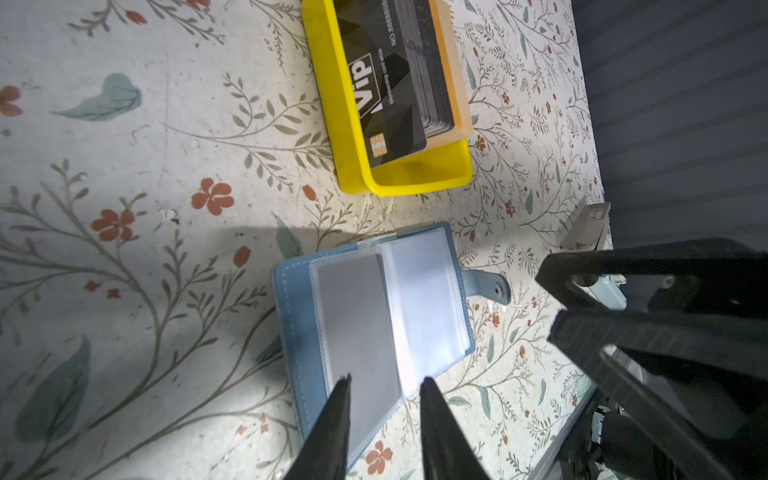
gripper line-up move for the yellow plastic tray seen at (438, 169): 4.2 cm to the right / 4.1 cm up
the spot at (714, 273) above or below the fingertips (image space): above
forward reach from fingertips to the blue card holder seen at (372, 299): 6.0 cm
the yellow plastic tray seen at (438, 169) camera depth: 20.2 cm
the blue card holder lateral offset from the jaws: 0.6 cm to the left
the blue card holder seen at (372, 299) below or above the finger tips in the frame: above
